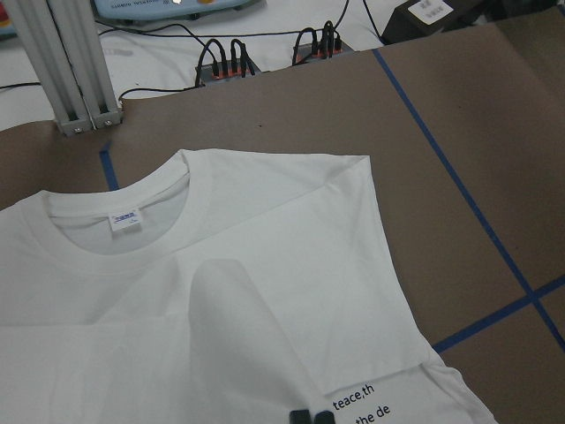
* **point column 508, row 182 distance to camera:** 20.1 inches
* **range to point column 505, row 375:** 15.9 inches
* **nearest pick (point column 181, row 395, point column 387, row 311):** Point column 181, row 395
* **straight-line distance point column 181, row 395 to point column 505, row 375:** 12.3 inches
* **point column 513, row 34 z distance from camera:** 25.1 inches
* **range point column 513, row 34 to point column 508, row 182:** 11.2 inches
